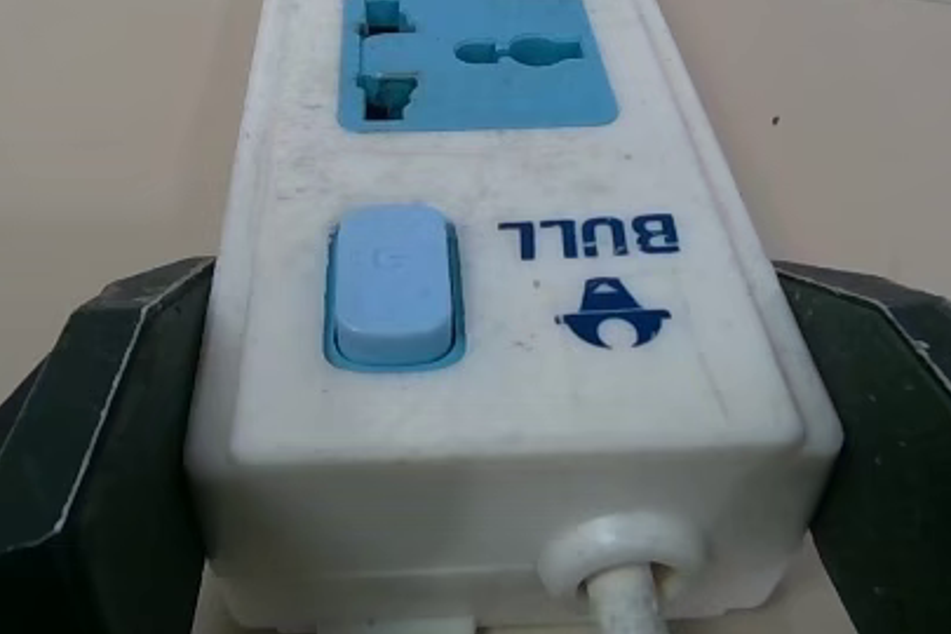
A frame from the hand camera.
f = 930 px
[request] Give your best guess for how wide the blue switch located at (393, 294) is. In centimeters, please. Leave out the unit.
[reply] 1.1
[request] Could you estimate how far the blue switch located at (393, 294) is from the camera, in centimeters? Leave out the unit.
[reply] 8.2
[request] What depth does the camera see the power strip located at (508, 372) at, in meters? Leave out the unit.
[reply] 0.079
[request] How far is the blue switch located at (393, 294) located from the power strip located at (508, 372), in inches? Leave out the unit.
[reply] 0.5
